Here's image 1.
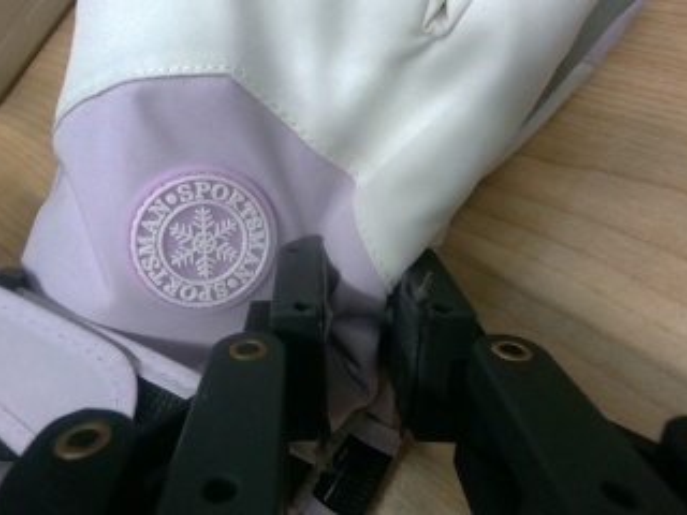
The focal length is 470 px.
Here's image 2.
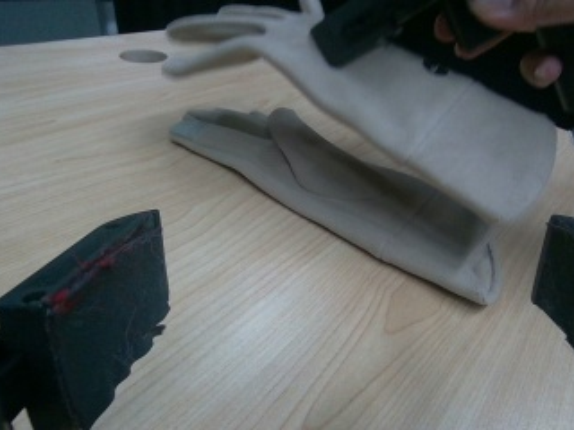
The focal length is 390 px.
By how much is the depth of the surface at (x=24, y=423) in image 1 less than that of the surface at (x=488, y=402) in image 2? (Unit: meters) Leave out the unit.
0.051
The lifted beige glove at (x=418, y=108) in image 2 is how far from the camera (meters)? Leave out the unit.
0.201
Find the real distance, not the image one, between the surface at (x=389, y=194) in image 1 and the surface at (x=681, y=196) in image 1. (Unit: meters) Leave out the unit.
0.076
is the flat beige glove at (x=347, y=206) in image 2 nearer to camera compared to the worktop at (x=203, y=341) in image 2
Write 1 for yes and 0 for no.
0
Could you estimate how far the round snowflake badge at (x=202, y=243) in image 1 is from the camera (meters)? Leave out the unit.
0.087
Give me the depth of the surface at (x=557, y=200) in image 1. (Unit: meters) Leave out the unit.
0.124
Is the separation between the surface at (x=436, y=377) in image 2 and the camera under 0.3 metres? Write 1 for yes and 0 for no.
1
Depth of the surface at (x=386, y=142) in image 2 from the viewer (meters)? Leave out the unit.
0.196
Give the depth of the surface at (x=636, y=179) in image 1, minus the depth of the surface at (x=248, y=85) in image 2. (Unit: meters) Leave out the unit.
-0.284
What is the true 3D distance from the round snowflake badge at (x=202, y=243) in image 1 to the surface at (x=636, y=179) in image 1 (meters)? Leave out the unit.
0.105
